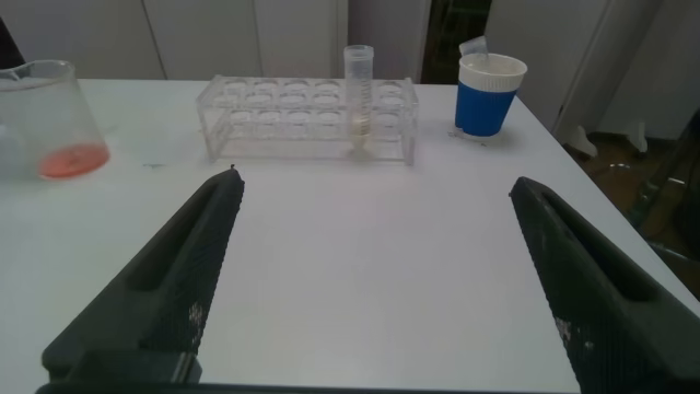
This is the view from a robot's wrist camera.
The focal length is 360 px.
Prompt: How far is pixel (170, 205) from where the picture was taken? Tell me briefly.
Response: About 356 millimetres from the camera.

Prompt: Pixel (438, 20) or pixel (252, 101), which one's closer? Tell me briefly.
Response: Pixel (252, 101) is the nearer one.

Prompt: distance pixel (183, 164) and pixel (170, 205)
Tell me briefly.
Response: The distance is about 73 millimetres.

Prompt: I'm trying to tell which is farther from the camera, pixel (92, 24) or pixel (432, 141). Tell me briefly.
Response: Probably pixel (92, 24).

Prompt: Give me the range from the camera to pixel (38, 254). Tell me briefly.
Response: Approximately 304 millimetres.

